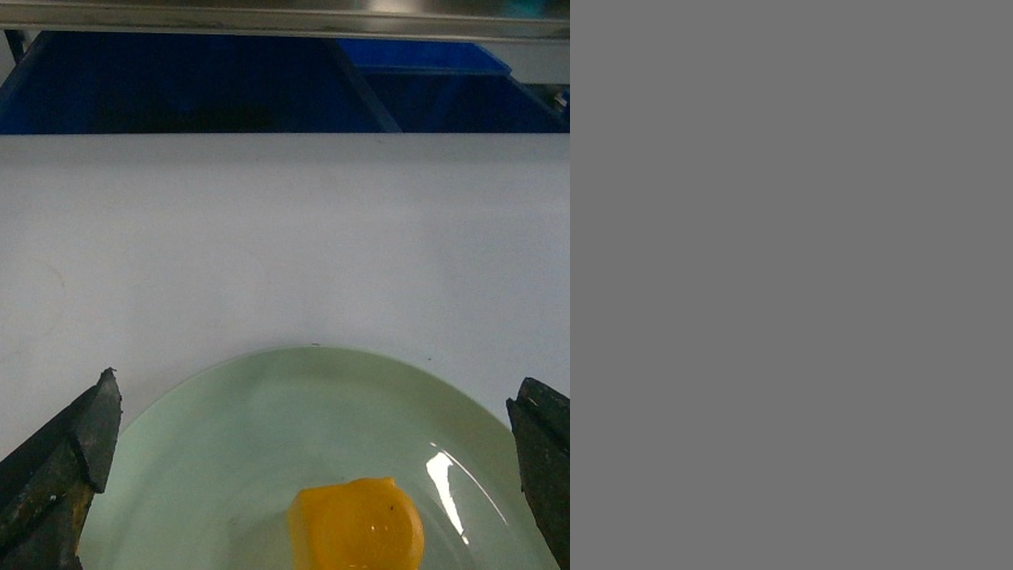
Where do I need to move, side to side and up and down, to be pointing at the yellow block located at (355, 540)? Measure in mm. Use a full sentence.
For a straight-on approach to the yellow block located at (355, 540), shift the end effector 14 mm right and 46 mm down.
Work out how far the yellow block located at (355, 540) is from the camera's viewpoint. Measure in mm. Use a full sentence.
The estimated depth of the yellow block located at (355, 540) from the camera is 123 mm.
